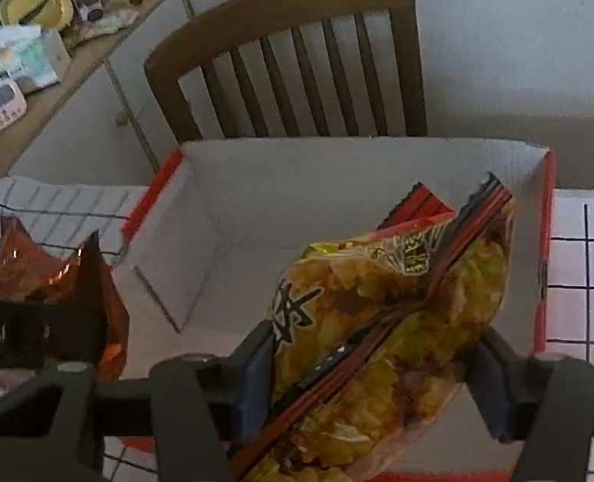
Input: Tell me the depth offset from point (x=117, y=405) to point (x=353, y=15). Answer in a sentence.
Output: Point (x=353, y=15) is 80.6 cm farther back.
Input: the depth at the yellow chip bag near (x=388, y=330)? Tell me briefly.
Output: 12.3 cm, roughly.
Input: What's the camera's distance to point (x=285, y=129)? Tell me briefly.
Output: 102.0 cm.
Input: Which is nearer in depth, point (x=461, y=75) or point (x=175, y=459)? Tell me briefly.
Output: Point (x=175, y=459).
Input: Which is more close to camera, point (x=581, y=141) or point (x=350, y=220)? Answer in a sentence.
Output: I'd say point (x=350, y=220).
